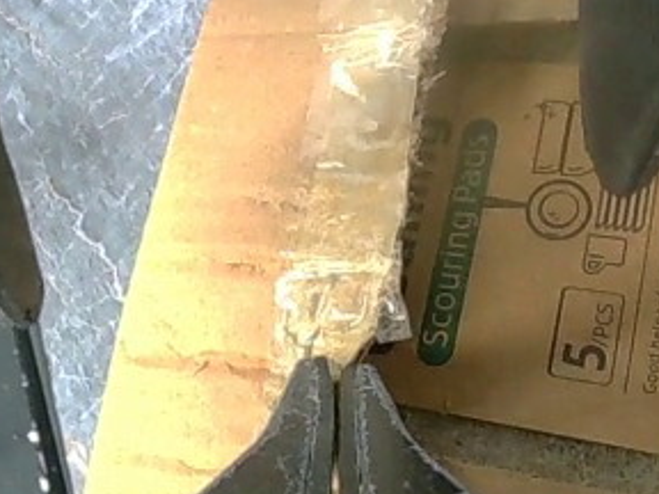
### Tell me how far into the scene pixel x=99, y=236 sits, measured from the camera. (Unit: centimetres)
35.4 centimetres

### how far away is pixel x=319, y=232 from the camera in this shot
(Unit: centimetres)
16.0 centimetres

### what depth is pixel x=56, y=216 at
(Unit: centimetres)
36.5 centimetres

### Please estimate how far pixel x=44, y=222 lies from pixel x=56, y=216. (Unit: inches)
0.2 inches

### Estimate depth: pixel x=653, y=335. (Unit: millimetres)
153 millimetres

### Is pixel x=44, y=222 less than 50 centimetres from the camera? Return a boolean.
True

